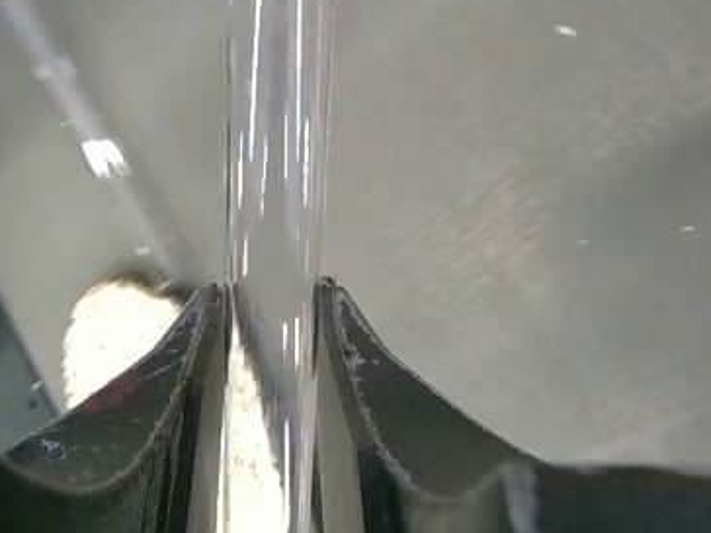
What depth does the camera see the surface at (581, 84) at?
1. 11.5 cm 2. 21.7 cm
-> 2.
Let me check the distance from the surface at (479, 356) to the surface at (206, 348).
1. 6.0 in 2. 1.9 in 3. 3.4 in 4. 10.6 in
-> 1.
